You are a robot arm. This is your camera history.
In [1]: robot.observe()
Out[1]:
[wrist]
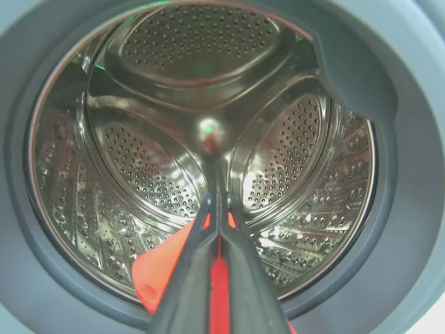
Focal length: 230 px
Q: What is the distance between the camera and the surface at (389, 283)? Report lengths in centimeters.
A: 14.8cm
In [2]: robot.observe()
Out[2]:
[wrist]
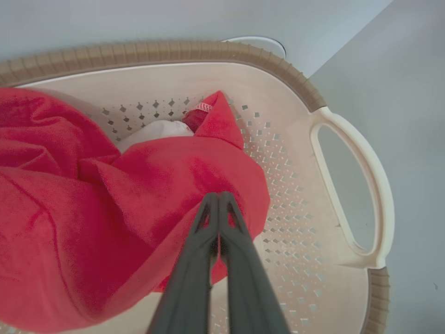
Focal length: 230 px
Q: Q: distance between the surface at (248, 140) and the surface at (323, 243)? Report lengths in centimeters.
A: 9.7cm
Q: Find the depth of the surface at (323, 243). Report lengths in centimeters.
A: 16.4cm
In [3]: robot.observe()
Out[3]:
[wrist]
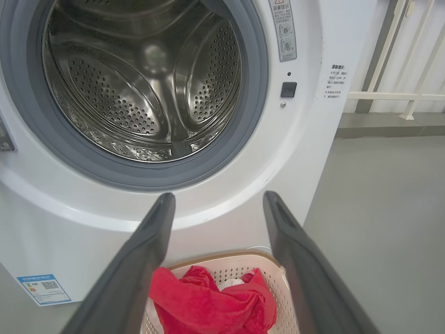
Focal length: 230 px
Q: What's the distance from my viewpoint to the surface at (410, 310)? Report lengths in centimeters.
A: 51.9cm
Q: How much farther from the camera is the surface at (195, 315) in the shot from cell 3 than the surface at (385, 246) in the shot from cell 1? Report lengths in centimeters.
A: 20.9cm
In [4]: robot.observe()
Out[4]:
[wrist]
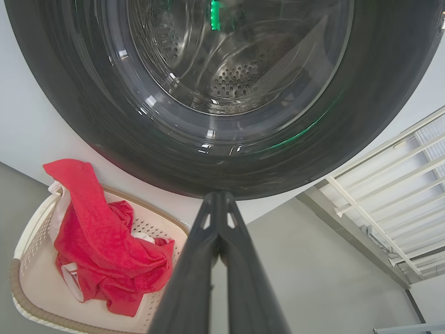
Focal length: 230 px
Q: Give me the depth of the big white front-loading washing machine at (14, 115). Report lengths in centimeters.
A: 35.2cm
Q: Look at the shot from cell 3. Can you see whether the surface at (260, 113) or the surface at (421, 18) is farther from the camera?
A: the surface at (421, 18)
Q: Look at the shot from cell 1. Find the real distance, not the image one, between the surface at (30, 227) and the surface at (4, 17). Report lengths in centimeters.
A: 16.9cm
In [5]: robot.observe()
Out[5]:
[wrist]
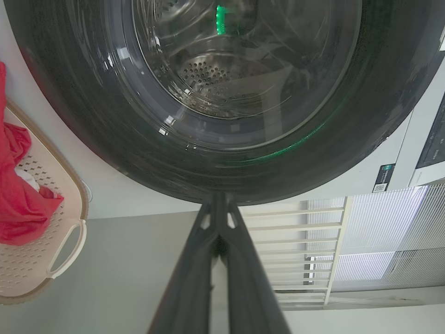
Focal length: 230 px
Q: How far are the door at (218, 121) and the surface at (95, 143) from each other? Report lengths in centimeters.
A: 19.1cm
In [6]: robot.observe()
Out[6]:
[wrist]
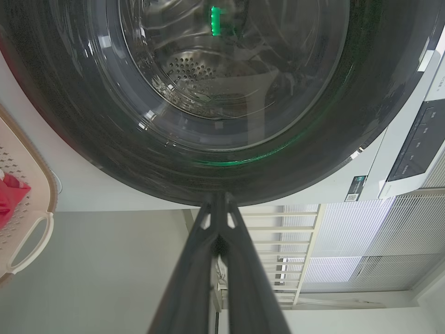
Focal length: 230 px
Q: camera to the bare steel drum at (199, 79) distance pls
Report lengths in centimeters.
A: 32.9cm
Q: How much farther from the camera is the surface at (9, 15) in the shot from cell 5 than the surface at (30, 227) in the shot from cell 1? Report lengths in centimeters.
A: 4.1cm
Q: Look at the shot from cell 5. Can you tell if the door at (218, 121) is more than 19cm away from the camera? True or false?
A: true
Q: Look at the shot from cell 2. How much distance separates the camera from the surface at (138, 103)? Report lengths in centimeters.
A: 15.3cm
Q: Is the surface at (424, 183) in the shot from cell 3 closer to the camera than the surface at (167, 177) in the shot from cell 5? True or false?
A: false
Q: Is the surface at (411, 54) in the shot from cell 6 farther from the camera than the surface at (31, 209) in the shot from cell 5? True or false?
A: false
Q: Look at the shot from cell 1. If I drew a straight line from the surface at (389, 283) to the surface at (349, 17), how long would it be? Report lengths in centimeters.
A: 16.2cm
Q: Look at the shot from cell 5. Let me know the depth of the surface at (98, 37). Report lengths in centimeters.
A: 26.2cm
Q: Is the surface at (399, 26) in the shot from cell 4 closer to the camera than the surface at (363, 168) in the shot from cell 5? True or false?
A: true
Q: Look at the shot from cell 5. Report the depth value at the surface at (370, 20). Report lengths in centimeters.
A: 24.0cm
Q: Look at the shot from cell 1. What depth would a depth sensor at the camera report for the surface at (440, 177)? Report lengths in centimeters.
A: 10.8cm
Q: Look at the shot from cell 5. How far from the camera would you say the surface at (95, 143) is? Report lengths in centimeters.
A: 32.6cm
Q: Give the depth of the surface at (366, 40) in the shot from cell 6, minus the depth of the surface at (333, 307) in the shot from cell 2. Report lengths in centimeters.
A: 8.7cm
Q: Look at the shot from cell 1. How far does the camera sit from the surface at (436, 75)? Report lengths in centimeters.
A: 8.6cm
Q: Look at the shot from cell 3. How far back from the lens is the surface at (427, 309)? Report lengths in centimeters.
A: 52.2cm
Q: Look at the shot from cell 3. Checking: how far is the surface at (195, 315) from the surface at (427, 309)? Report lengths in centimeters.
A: 56.8cm
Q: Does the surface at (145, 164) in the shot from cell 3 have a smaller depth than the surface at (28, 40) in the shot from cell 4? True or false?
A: false
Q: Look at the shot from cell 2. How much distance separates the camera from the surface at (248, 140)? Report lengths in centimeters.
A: 19.1cm
